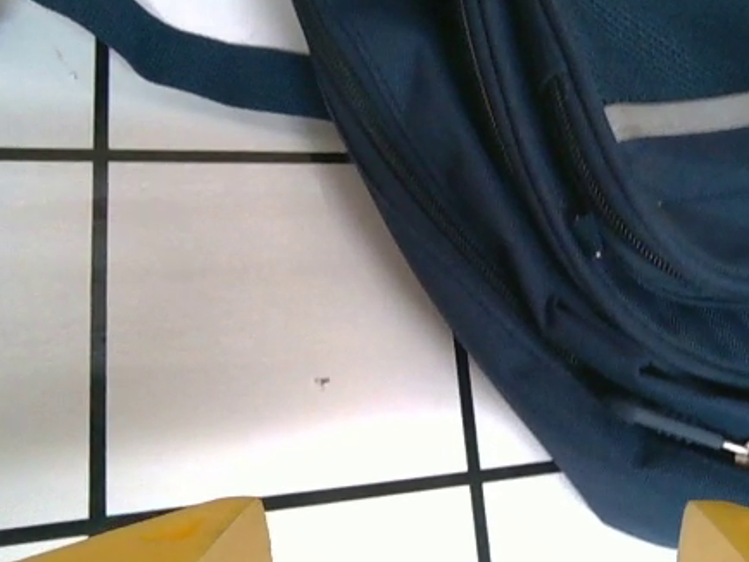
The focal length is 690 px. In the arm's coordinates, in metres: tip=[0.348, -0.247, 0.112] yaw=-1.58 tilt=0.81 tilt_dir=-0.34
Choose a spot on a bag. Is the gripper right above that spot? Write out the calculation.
Bag: pixel (570, 107)
Where the gripper would land: (357, 511)
Offset right in the image ≈ 0.035 m
Offset up in the image ≈ 0.091 m
Image right, in the arm's axes = (cos(yaw), sin(yaw)) = (cos(-1.58), sin(-1.58)) = (-0.009, -1.000)
Image up, in the arm's axes = (-sin(yaw), cos(yaw)) = (1.000, -0.009)
Move = offset right × image right + offset up × image up = 0.035 × (-0.009, -1.000) + 0.091 × (1.000, -0.009) = (0.091, -0.036) m
Goal = tip + move = (0.348, -0.247) + (0.091, -0.036) = (0.439, -0.283) m
Distance to move = √(0.091² + (-0.036)²) = 0.098 m
Lined up (within 0.02 m)? 0.098 ≥ 0.02, so no
